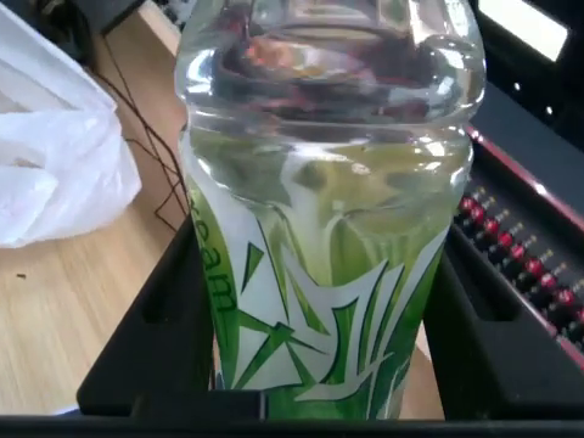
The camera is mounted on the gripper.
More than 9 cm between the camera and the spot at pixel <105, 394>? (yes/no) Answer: No.
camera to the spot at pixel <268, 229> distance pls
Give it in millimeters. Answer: Approximately 78 mm.
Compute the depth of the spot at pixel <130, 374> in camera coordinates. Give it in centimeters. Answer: It's about 7.0 cm away.
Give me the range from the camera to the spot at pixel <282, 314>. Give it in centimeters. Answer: Roughly 8.4 cm.
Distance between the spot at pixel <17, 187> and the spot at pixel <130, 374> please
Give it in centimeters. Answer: Just about 29.1 cm.
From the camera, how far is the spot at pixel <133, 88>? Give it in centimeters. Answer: It's roughly 70.3 cm from the lens.
